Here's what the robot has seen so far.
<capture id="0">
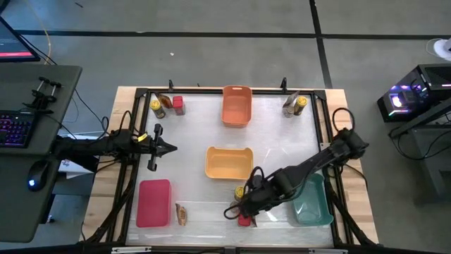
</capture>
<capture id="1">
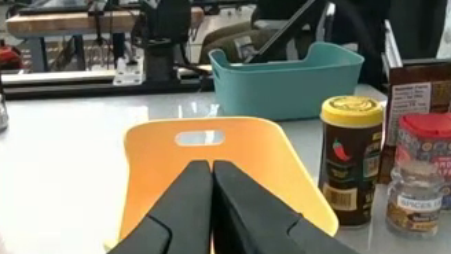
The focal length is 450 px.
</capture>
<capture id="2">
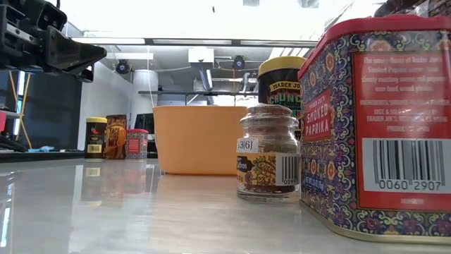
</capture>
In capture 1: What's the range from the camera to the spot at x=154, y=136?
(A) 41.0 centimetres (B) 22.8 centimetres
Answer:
A
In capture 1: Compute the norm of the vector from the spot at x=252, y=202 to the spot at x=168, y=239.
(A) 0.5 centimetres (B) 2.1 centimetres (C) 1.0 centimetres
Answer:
B
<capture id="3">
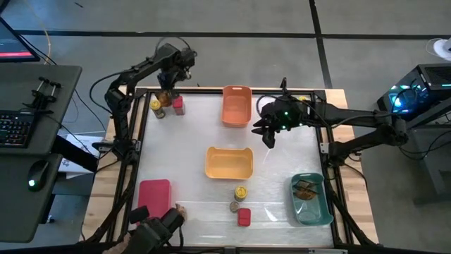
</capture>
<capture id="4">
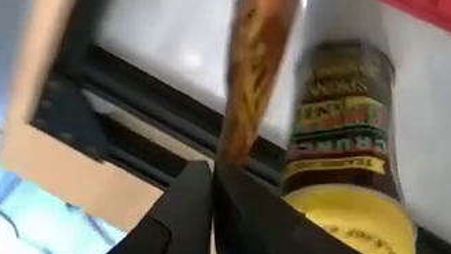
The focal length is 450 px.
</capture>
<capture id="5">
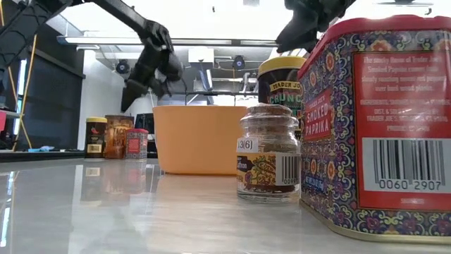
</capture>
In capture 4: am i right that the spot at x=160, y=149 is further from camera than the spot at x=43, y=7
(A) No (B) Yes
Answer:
B
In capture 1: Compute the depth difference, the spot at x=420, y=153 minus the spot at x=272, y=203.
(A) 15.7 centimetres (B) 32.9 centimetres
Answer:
B
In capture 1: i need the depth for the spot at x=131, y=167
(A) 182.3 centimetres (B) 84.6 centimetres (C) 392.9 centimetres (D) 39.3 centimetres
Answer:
D
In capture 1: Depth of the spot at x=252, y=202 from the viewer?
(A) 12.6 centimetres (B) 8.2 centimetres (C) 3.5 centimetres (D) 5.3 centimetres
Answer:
B
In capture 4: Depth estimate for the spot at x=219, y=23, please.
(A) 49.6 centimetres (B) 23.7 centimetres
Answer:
B
